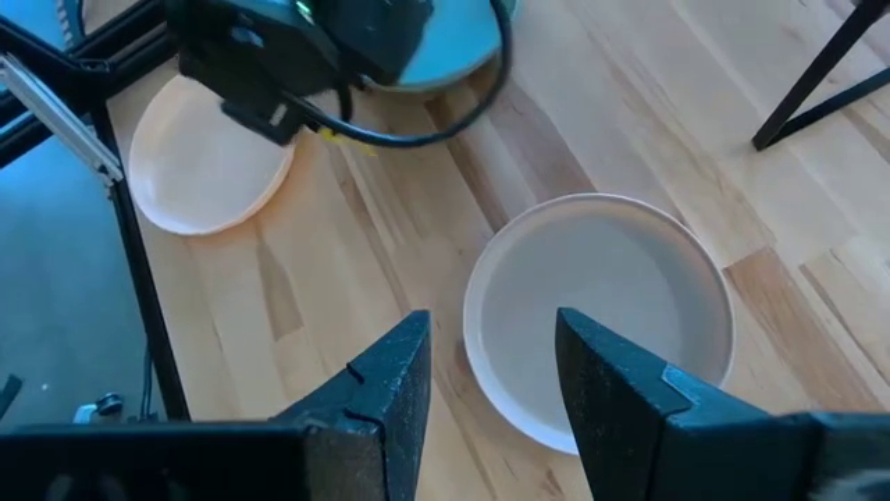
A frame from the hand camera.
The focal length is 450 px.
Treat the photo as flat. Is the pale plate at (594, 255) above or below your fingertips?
Above
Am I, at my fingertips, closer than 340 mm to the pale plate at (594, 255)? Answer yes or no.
Yes
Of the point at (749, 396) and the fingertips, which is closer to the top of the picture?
The fingertips
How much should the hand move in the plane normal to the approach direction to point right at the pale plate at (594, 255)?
98 mm right, 69 mm down
